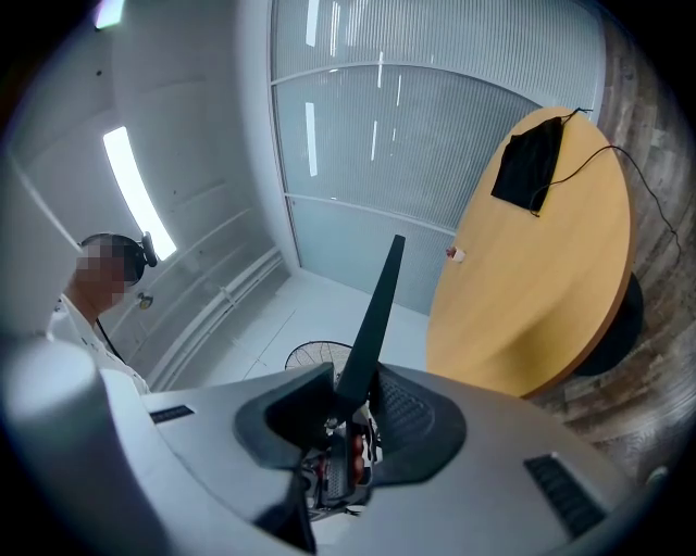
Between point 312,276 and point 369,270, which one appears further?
point 312,276

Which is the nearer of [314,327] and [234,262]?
[314,327]

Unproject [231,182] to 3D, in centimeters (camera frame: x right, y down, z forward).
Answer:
(-166.3, -139.6, 181.9)

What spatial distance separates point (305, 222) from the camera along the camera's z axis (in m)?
1.854

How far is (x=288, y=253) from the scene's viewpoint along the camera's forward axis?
2.363 metres

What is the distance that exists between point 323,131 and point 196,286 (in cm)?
256.3

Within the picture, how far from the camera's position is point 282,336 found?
2.006m

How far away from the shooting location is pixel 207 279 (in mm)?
2062

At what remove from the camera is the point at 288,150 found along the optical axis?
129.2 centimetres

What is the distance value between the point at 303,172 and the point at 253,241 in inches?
67.19

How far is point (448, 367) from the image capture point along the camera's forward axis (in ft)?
1.439

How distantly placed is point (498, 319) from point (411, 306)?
1.817 meters

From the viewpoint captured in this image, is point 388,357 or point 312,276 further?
point 312,276

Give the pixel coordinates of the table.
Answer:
(543, 272)

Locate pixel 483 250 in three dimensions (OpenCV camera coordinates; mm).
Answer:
(477, -112, 486)

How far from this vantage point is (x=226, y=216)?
2022 millimetres

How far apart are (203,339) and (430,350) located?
2.319 metres

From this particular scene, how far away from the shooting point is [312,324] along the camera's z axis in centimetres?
210.9
